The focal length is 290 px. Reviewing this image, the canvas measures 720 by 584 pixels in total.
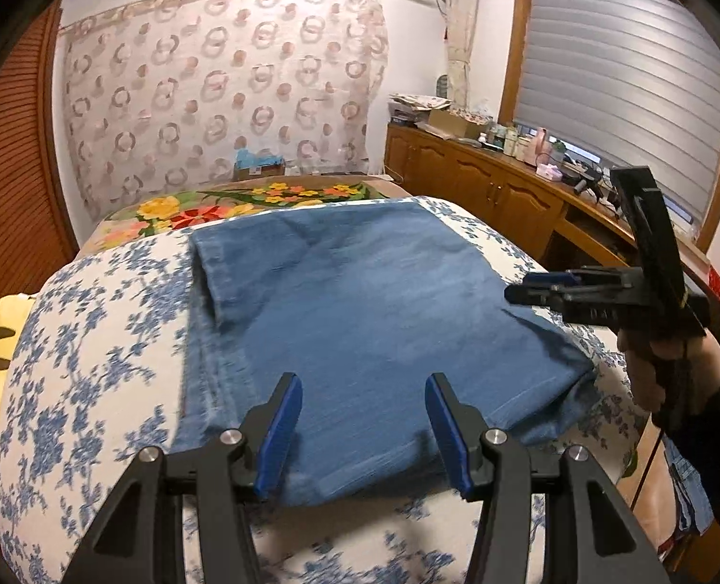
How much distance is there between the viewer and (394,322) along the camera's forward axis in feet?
0.664

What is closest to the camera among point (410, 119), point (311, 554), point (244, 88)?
point (311, 554)

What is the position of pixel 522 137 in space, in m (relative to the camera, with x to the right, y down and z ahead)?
(0.951, -0.930, 1.361)

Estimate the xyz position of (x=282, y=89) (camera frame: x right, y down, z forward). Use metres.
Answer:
(-0.511, -1.345, 1.546)

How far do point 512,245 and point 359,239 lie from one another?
271 mm

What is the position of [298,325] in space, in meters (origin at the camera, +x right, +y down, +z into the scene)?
(-0.042, 0.023, 0.193)

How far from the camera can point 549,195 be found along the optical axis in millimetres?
1055

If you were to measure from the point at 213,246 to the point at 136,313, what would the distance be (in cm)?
11.3

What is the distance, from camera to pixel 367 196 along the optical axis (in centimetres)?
122.9

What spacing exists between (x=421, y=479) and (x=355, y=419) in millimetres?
57

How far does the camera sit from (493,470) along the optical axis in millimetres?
61

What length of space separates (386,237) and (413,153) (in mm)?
1879

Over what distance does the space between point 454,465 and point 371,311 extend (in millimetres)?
144

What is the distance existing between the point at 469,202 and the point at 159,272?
1593mm

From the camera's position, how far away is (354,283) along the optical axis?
226 mm

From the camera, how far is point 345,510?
0.412ft

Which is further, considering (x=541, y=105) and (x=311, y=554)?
(x=541, y=105)

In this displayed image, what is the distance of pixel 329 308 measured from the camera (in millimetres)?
207

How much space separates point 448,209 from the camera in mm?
466

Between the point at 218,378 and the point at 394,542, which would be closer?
the point at 394,542

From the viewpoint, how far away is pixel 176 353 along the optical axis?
19.2 centimetres

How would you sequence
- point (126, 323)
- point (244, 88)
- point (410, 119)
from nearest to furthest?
point (126, 323) < point (244, 88) < point (410, 119)

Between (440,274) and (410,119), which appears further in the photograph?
(410,119)
